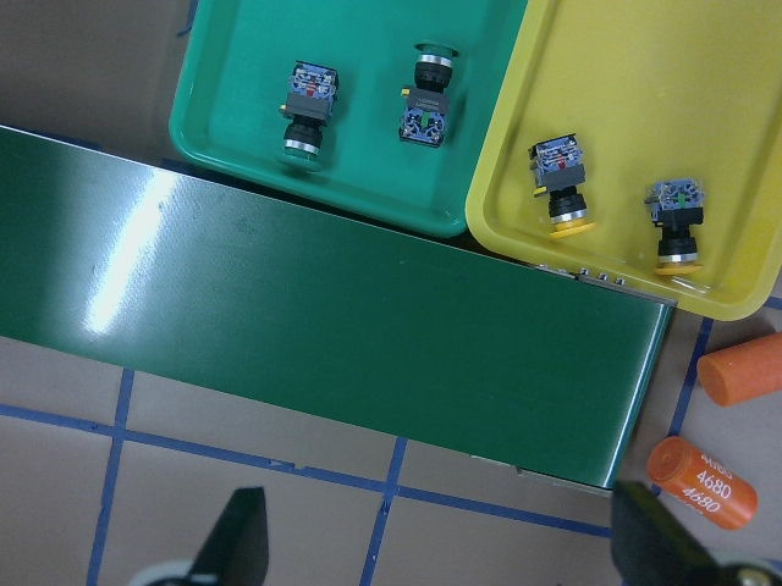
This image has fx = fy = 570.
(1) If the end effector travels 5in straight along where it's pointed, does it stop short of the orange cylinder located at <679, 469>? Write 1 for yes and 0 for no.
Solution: 1
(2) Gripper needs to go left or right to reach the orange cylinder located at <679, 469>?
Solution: Right
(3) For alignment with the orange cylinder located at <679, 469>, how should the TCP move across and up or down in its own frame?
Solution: 9.0in right, 5.0in down
